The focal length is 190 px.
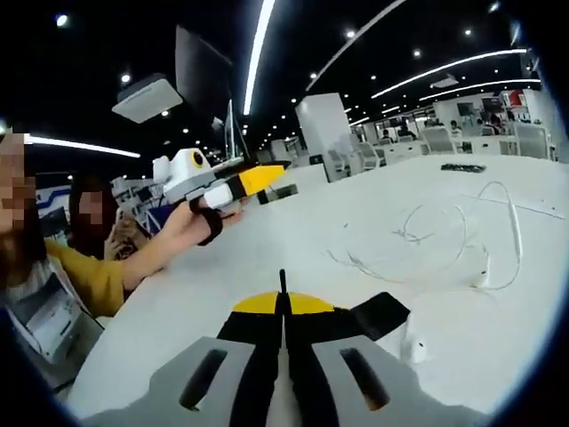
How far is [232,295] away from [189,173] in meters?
0.165

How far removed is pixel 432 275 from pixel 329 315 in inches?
4.12

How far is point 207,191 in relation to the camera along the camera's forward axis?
8.44 inches

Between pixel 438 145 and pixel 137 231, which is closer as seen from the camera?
pixel 137 231

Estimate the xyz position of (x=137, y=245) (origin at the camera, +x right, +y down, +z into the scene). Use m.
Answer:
(-0.577, 0.134, 0.572)

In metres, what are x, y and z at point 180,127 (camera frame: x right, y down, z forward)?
(-2.535, -2.093, 3.828)

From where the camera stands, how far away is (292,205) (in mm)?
501

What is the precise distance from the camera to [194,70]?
601mm

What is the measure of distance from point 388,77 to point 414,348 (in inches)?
216.33

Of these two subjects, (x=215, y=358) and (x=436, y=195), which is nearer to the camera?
(x=215, y=358)

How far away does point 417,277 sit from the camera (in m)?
0.118

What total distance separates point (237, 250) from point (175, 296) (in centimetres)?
13.0

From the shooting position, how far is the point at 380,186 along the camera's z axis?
43.6cm

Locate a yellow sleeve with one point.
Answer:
(89, 276)

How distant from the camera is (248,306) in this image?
9.1cm

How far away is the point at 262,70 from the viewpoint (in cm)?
284.7

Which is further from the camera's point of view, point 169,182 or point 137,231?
point 137,231

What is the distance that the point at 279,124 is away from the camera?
5.401m
